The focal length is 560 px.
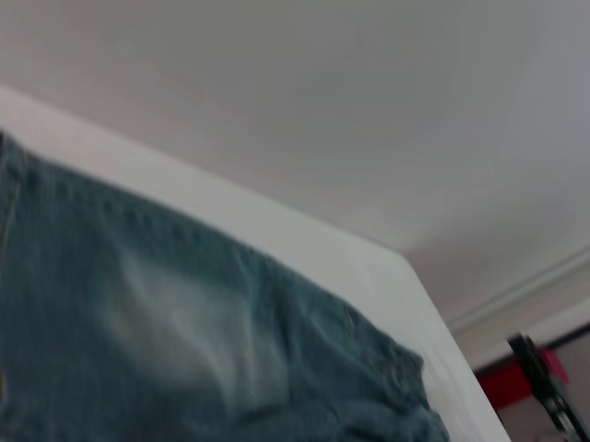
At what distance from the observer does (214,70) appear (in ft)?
1.44

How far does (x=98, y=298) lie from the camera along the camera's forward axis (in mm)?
324

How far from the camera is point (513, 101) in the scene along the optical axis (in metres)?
0.64

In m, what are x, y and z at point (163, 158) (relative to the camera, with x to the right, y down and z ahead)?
(-0.111, -0.057, 0.497)

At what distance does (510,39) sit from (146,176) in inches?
14.33

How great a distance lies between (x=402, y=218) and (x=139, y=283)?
509 millimetres

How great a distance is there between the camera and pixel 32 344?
0.27 metres

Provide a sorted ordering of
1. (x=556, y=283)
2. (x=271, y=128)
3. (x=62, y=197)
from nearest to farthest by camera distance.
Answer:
(x=62, y=197) < (x=271, y=128) < (x=556, y=283)

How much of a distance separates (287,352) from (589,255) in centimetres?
95.1

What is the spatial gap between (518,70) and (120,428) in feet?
1.69

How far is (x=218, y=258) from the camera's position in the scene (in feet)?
1.49

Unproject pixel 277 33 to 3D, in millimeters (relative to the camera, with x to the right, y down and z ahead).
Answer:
(-9, -144, 430)

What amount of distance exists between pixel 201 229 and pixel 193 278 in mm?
64

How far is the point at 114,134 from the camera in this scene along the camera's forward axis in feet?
1.50

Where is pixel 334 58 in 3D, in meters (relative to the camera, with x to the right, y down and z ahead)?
(0.038, -0.139, 0.475)

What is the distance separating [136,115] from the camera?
45.5cm

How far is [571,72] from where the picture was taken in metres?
0.63

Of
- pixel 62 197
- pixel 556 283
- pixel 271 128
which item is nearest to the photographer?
pixel 62 197

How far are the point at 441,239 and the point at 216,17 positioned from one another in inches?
24.40

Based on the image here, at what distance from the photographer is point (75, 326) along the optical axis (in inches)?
11.81

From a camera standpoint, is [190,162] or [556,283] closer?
[190,162]

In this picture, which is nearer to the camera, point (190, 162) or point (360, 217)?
point (190, 162)

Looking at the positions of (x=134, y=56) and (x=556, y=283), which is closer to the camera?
(x=134, y=56)
